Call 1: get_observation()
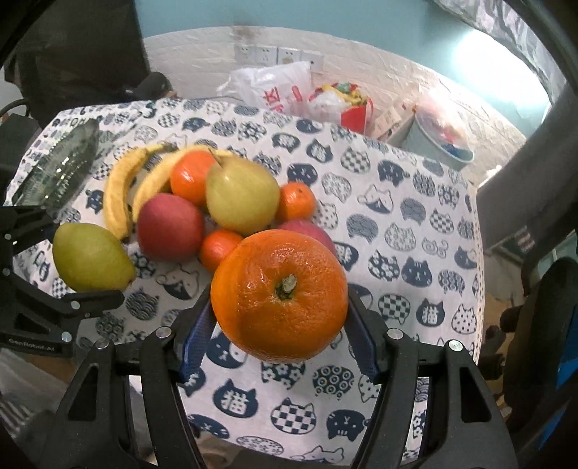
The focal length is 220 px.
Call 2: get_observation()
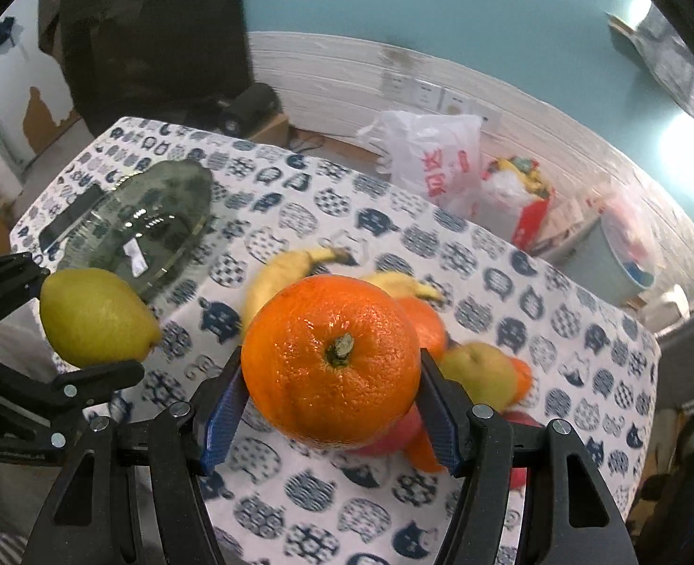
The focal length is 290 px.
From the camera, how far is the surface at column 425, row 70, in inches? 23.3 inches
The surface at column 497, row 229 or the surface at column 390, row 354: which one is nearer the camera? The surface at column 390, row 354
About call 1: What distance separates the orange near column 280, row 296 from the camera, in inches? 3.0 inches
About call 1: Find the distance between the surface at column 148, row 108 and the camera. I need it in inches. 12.6 inches
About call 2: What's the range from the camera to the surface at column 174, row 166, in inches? 12.8 inches
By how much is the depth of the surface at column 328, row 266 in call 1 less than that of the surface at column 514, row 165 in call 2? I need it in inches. 19.8 inches
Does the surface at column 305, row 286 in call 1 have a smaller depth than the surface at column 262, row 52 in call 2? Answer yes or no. Yes
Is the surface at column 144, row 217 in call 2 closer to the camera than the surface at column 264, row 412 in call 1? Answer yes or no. No
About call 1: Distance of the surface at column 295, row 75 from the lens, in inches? 23.9 inches
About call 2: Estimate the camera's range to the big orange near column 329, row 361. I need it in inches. 3.0 inches
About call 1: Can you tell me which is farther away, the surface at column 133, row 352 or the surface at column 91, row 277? The surface at column 91, row 277
